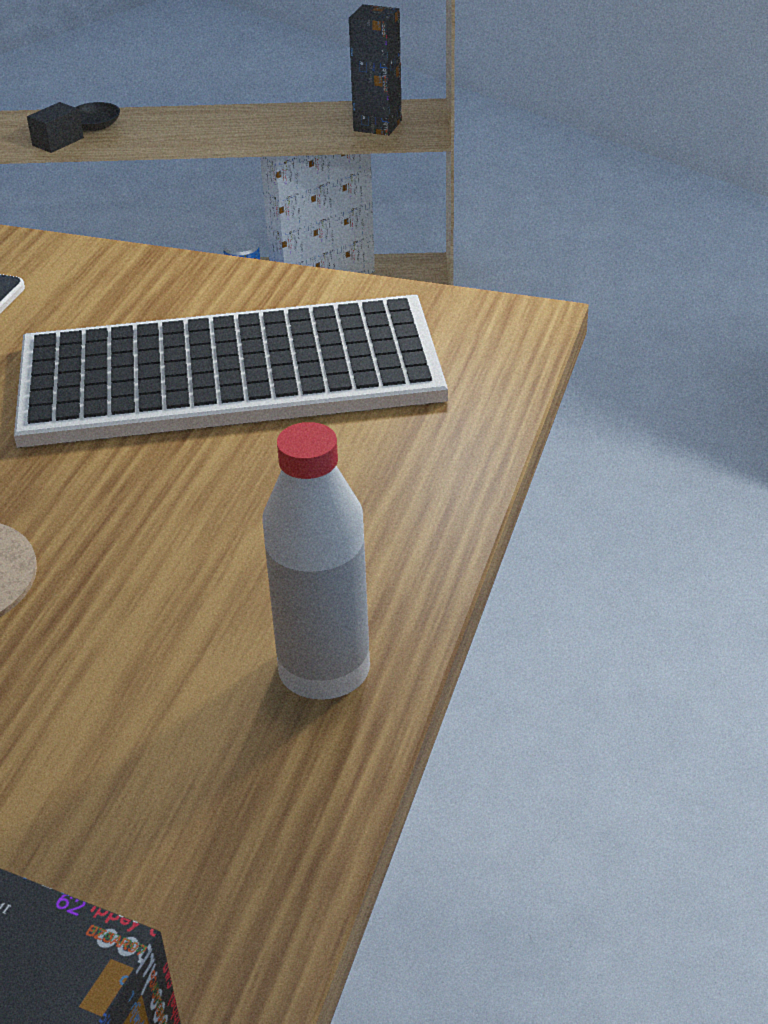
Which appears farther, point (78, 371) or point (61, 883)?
point (78, 371)

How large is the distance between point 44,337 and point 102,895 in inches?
19.50

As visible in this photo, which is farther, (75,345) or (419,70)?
(419,70)

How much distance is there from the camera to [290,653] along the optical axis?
77.1 cm

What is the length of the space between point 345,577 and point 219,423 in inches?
11.13

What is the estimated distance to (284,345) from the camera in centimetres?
103.5

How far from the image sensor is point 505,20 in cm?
324.9

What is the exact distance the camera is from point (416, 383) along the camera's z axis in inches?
39.31

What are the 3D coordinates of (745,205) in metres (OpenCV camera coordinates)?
(0.752, -0.637, 2.942)

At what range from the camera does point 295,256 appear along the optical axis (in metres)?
2.620

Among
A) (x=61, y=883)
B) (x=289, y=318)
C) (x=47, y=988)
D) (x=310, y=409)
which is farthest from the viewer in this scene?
(x=289, y=318)

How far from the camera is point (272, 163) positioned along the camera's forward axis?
2.497 meters

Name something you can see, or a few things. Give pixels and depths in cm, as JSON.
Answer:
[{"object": "keyboard", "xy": [225, 370], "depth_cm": 101.4}]

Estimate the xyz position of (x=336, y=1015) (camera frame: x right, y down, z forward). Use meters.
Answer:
(-0.052, 0.547, 1.537)

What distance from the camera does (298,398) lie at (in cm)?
98.8

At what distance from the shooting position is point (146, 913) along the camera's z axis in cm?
68.1

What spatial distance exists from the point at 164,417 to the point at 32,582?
16.7cm

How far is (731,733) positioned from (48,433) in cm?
115.1
